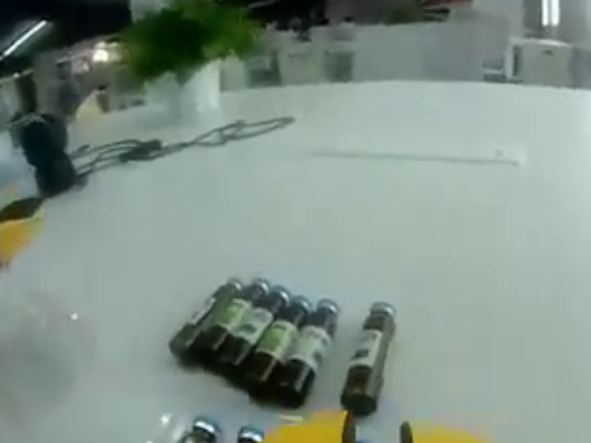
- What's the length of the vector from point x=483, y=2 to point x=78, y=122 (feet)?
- 17ft.
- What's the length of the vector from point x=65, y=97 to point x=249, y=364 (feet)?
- 20ft.
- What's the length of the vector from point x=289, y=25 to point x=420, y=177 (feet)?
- 19ft.
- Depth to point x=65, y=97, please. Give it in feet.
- 16ft.
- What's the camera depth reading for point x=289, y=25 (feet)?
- 18ft.
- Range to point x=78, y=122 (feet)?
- 5ft.
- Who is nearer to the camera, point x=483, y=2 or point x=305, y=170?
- Point x=305, y=170.
